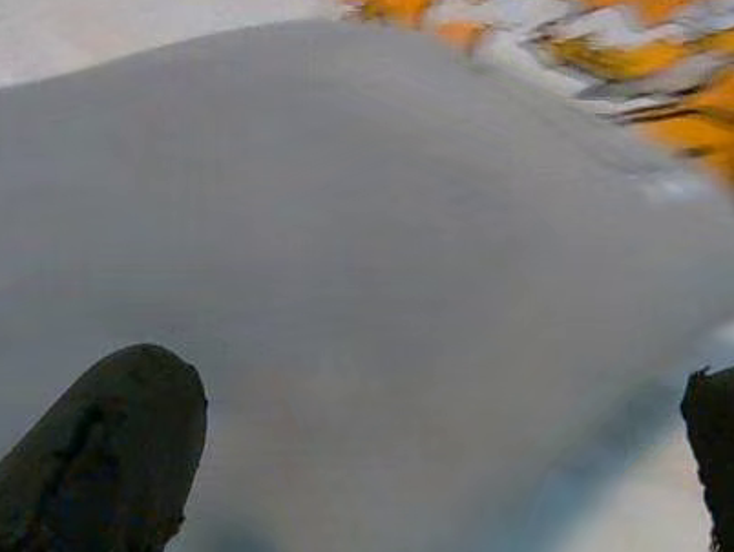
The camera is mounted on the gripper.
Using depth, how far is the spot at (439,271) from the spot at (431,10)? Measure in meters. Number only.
0.505
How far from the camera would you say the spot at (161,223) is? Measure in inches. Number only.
6.7
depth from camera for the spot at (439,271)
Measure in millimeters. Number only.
193
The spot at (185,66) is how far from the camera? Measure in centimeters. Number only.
23.6
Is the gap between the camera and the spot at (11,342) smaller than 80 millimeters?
No
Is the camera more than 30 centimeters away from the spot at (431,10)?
Yes
